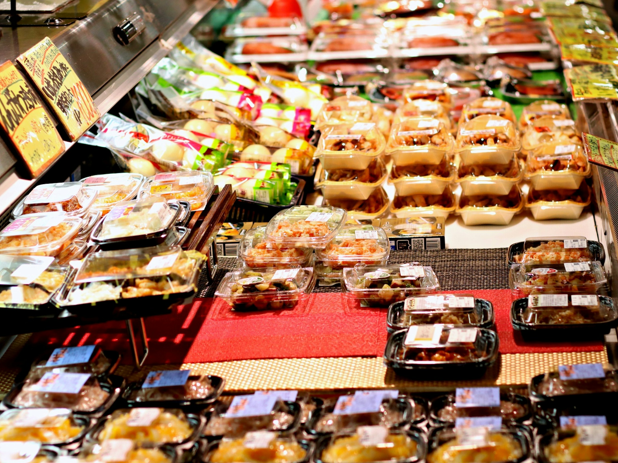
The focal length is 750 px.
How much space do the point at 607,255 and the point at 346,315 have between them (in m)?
0.80

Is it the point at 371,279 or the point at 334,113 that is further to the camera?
the point at 334,113

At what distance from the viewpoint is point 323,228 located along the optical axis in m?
2.45

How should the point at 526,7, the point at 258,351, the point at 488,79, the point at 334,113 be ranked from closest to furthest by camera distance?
the point at 258,351, the point at 334,113, the point at 488,79, the point at 526,7

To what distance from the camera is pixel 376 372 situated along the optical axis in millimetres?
1866

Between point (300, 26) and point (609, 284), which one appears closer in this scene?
point (609, 284)

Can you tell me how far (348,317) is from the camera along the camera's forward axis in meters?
2.11

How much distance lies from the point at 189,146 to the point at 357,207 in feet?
2.35

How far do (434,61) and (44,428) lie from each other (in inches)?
123

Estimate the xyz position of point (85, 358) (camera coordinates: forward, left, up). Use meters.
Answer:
(1.92, 0.56, -0.32)

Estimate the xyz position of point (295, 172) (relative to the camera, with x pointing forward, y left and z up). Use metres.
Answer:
(2.99, 0.05, 0.23)

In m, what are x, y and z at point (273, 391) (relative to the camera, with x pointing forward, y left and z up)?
(1.82, 0.08, -0.39)

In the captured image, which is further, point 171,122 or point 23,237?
point 171,122

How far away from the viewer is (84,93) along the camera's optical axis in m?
2.31

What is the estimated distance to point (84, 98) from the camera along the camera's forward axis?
7.54 ft

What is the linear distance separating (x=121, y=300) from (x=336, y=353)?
559mm

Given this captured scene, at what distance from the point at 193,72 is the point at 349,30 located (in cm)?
134

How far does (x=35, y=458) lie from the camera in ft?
5.28

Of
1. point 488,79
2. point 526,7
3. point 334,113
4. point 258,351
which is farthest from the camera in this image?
point 526,7

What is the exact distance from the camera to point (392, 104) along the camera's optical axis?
3659 millimetres

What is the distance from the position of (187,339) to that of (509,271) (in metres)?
0.98

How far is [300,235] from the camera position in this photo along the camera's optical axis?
7.93ft

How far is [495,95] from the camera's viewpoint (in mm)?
3752
